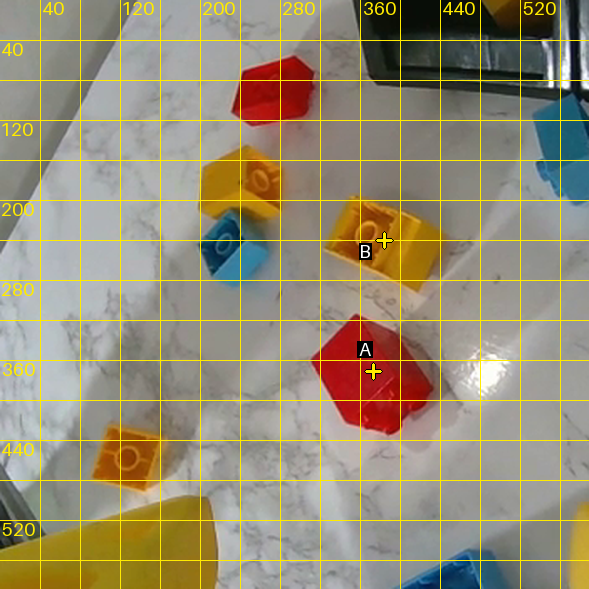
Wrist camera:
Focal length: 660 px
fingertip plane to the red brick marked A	168 millimetres
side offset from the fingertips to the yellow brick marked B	left 5 millimetres
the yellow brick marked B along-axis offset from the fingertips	218 millimetres
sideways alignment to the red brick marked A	left 9 millimetres
